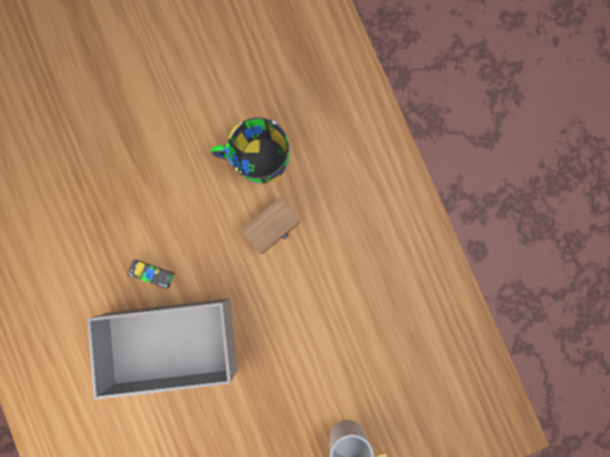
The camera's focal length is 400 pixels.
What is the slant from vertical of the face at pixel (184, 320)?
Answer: roughly 90 degrees
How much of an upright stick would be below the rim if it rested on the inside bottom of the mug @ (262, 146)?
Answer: roughly 7 centimetres
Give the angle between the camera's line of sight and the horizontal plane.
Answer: roughly 87 degrees
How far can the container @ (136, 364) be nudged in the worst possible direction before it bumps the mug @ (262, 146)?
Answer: roughly 18 centimetres
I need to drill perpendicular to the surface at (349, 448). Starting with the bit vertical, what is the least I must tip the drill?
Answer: roughly 0 degrees
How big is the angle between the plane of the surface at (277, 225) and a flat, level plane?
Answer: roughly 0 degrees
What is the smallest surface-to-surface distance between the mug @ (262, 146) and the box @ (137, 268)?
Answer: roughly 18 centimetres
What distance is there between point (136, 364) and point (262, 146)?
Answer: roughly 38 centimetres
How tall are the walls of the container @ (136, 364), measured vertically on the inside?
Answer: roughly 6 centimetres
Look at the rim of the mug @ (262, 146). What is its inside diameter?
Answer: roughly 8 centimetres
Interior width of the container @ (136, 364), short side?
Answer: roughly 10 centimetres
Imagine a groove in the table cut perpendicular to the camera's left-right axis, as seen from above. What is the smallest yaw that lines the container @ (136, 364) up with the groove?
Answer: roughly 83 degrees
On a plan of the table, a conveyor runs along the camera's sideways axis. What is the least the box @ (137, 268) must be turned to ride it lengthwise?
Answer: roughly 19 degrees
